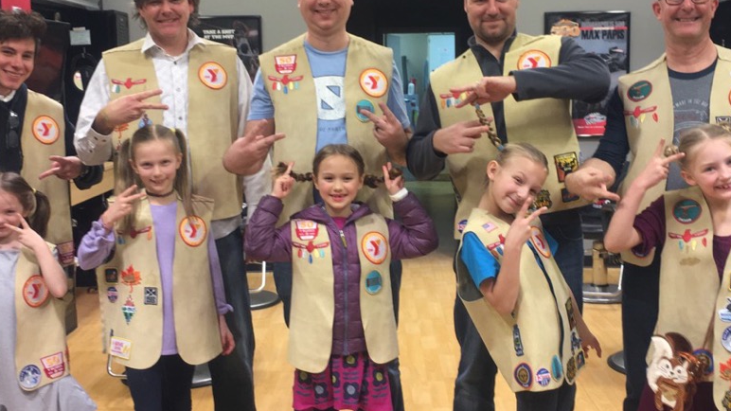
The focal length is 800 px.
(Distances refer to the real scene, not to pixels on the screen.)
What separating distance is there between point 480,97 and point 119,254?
1240mm

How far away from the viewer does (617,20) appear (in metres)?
6.77

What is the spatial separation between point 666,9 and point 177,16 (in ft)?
5.02

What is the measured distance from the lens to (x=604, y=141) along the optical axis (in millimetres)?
2442

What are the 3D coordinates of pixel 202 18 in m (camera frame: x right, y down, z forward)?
(-1.39, -1.59, 6.78)

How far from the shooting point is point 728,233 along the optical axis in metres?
2.06

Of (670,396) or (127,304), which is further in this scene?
(127,304)

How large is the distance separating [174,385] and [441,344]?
2.29 metres

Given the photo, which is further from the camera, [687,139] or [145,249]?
[145,249]

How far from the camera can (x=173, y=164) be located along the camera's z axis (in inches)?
99.0

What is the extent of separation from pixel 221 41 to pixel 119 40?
0.97m

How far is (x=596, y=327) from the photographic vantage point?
493 cm

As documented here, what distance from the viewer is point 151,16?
2635 millimetres

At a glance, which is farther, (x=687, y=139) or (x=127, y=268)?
(x=127, y=268)

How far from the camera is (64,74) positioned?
19.1 ft

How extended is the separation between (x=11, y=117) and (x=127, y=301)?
2.95ft

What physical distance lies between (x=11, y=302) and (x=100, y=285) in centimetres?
30

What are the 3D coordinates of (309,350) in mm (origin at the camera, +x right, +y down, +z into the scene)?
(-170, 439, 2432)

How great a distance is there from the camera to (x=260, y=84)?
102 inches

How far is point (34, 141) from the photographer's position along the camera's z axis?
9.78 feet

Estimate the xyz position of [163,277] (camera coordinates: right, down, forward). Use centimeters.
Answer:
(-64, 23, 257)
